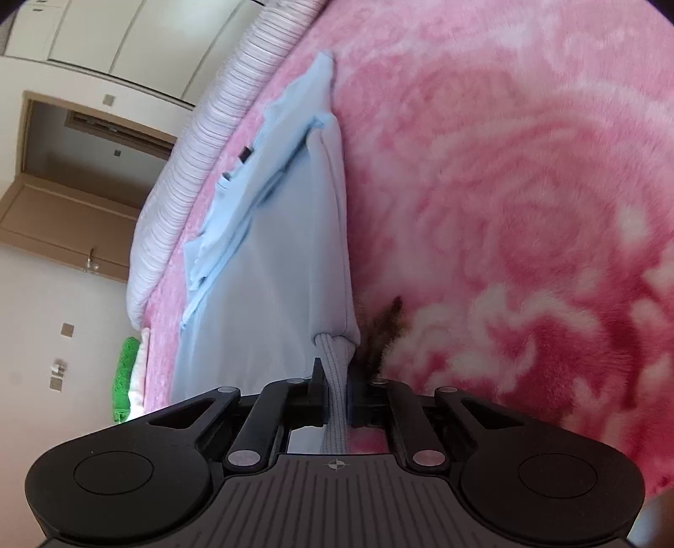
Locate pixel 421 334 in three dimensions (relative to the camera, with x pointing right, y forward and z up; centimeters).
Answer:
(4.4, 15.9, -2.2)

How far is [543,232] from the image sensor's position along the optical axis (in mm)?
116

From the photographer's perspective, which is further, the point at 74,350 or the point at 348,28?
the point at 74,350

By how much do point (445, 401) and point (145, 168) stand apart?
2905 mm

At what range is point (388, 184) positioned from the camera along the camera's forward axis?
207 millimetres

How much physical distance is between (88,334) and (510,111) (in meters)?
2.247

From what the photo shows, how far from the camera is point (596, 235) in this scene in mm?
95

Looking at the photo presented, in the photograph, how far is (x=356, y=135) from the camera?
25.5 cm

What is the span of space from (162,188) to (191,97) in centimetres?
117.8

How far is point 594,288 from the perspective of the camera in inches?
3.68

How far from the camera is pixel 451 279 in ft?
0.497

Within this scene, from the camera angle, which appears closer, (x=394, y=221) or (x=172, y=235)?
(x=394, y=221)

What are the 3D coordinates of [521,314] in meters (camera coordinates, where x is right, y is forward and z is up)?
(0.079, 0.118, -0.010)

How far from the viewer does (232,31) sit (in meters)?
1.308

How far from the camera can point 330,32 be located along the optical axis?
1.280 ft

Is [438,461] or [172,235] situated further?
[172,235]

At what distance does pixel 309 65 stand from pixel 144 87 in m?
1.646
